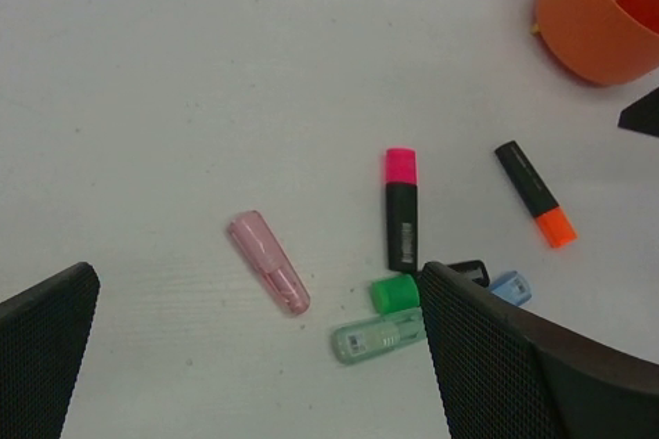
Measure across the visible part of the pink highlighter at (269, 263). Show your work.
Actual span ~ 8.6 cm
Edge pixels: (239, 215), (301, 313)
Apparent span = sqrt((301 - 239)**2 + (313 - 215)**2) = 116 px
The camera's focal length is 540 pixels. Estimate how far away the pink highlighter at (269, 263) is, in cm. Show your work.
Distance from the camera = focal length * actual span / apparent span = 540 * 8.6 / 116 = 40.0 cm
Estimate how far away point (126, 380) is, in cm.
35.4
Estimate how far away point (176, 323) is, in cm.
37.5
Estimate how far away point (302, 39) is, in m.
0.487
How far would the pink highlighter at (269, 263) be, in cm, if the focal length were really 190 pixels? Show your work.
Distance from the camera = focal length * actual span / apparent span = 190 * 8.6 / 116 = 14.1 cm
